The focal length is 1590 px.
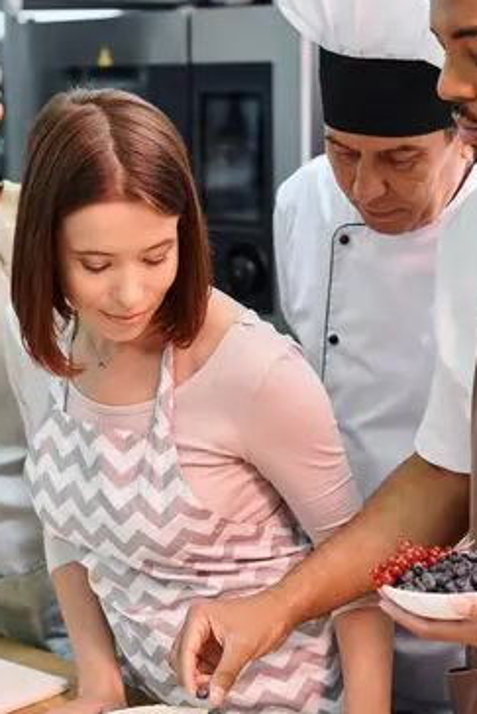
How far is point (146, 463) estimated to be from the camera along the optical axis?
6.16 ft

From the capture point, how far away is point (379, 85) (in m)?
2.02

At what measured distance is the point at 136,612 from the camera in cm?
193

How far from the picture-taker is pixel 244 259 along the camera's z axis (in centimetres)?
322

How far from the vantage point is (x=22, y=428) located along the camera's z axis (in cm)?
242

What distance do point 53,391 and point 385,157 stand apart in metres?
0.53

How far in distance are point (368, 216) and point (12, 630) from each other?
2.80ft

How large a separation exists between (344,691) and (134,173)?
66 centimetres

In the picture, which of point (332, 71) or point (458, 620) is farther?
point (332, 71)

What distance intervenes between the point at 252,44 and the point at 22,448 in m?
1.10

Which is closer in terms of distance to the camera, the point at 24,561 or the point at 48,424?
the point at 48,424

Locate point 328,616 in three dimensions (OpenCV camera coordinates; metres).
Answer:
(0.11, 0.32, 1.94)

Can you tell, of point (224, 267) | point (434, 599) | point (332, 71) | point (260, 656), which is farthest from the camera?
point (224, 267)

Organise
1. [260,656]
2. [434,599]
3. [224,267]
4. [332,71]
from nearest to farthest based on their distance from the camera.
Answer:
[434,599] → [260,656] → [332,71] → [224,267]

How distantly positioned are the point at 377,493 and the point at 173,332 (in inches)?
12.0

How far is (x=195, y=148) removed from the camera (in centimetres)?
331

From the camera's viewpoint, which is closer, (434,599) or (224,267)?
(434,599)

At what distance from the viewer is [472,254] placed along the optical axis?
1780 mm

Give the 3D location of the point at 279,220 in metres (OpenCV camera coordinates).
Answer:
(0.07, -0.22, 2.54)

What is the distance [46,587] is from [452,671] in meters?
0.83

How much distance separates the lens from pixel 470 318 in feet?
5.83

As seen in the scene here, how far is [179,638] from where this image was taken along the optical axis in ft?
5.62

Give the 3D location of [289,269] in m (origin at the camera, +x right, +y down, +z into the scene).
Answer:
(0.08, -0.14, 2.52)
